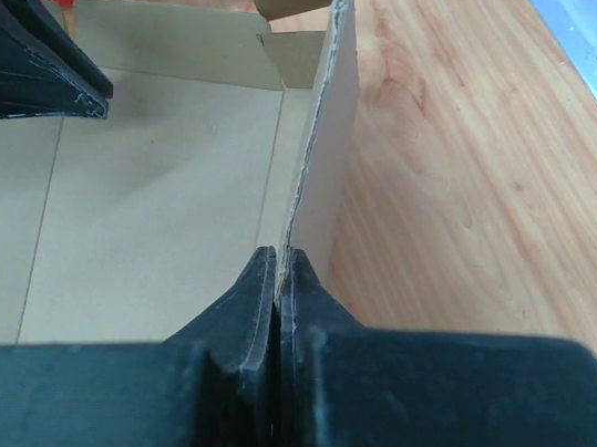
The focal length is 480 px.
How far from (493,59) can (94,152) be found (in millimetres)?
350

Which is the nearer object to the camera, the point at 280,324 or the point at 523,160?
the point at 280,324

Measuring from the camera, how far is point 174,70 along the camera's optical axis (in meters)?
0.361

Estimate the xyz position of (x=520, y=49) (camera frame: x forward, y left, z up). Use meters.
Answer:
(0.428, -0.199, 0.157)

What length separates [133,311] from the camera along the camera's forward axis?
338 mm

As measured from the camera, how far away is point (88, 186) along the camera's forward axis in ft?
1.111

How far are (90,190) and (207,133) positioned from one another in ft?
0.317

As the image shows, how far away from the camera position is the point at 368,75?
43.1 centimetres

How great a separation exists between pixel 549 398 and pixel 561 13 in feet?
1.719

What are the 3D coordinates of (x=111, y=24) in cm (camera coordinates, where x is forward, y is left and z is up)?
(34.2, 14.0, 14.9)

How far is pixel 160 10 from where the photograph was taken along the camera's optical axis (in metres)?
0.332

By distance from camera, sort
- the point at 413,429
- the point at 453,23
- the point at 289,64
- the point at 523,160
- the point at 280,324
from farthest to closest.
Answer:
the point at 453,23, the point at 523,160, the point at 289,64, the point at 280,324, the point at 413,429

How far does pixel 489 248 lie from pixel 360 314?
11.5 cm

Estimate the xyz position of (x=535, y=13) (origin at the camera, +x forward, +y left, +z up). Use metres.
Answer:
(0.437, -0.218, 0.194)

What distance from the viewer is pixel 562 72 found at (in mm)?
419

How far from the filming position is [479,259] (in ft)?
1.254

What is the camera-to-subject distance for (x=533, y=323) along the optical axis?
14.46 inches

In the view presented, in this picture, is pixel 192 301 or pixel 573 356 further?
pixel 192 301

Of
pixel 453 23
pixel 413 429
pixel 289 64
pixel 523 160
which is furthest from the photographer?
pixel 453 23

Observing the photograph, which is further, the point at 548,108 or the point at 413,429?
the point at 548,108

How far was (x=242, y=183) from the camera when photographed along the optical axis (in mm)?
361

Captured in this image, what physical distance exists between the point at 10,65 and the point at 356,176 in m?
0.264

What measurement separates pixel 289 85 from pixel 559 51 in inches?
9.92
